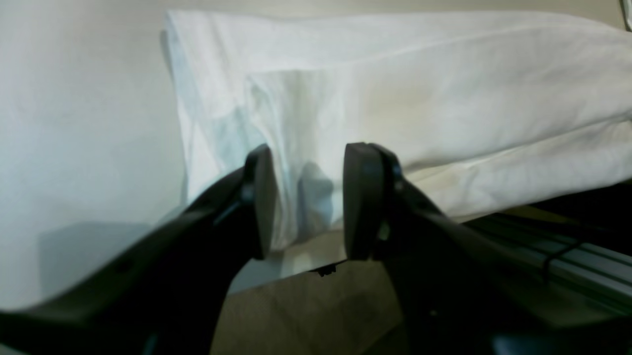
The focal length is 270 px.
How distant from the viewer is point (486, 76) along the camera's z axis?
0.614 ft

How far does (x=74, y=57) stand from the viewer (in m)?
0.125

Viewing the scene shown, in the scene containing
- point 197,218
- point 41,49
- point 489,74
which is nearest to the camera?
point 197,218

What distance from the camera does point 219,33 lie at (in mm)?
137

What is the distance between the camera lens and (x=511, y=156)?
20.8cm

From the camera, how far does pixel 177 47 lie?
5.24 inches

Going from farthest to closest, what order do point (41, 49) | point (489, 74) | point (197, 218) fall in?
point (489, 74) → point (41, 49) → point (197, 218)

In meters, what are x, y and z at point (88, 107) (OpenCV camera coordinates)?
(-0.113, -0.036, 0.129)

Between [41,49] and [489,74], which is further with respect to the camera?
[489,74]

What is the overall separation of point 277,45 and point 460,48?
0.397 ft

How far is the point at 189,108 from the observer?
140mm

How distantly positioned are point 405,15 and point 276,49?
0.088m

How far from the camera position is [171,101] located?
0.141 metres

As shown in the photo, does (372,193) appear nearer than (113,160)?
Yes

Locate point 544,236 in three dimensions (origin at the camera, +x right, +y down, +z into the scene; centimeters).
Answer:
(23.7, 6.0, 28.2)

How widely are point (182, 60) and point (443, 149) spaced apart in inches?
6.42

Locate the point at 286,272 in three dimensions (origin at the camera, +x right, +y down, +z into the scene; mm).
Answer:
(-22, 58, 169)

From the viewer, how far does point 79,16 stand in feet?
0.404

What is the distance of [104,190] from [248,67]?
0.098m

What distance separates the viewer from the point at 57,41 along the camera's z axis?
0.122 meters

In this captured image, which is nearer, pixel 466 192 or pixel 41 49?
pixel 41 49

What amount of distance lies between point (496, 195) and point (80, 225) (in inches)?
10.41

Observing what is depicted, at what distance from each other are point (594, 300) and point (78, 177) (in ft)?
1.260
